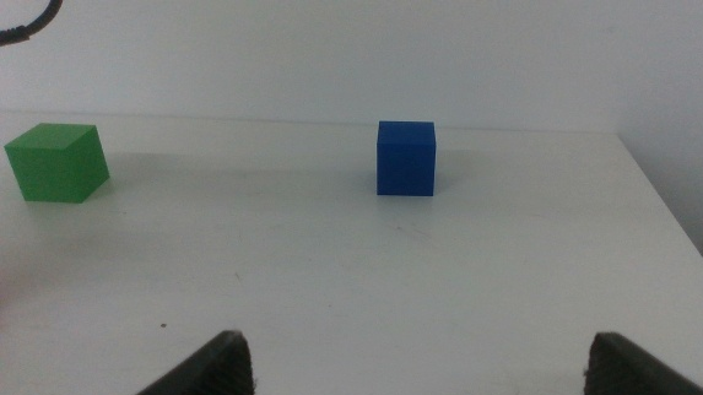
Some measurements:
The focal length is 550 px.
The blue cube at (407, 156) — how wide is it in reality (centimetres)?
Approx. 4.9 cm.
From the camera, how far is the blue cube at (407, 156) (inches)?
Approx. 18.6 in.
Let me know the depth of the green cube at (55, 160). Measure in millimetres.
Approx. 456 mm.
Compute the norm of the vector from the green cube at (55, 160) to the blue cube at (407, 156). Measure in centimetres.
Approx. 28.9 cm.
